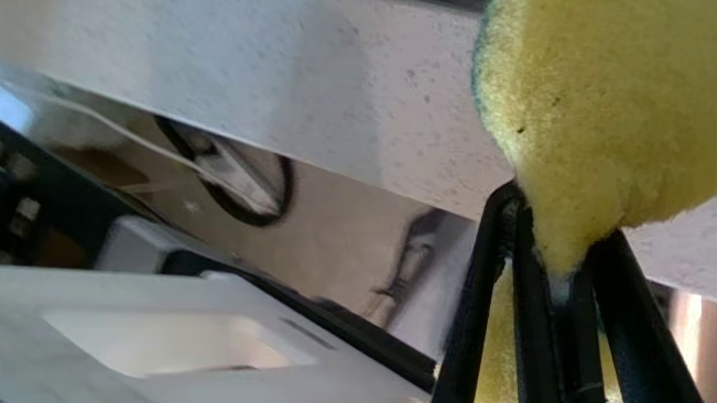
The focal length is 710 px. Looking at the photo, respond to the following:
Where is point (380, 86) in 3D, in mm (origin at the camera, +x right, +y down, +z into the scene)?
(13, -61, 383)

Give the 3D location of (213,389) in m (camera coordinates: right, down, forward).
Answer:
(-0.061, 0.081, 0.316)

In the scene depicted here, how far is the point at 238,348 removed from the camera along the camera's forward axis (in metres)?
0.45

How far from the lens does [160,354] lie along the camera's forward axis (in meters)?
0.40

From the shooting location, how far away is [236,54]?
0.44 m

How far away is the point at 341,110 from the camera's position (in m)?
0.40

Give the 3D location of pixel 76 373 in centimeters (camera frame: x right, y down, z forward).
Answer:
(-10.3, 6.4, 28.1)

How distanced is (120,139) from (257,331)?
5.000 feet

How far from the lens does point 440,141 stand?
1.201 feet

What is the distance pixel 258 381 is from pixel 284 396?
0.048 feet

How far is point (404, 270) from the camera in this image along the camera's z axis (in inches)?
46.67

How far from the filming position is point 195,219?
179.5cm

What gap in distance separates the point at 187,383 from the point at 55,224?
1.098 feet

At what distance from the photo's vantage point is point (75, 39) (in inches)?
20.91

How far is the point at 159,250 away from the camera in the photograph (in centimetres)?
52.5

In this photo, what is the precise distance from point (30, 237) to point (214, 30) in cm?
26.8
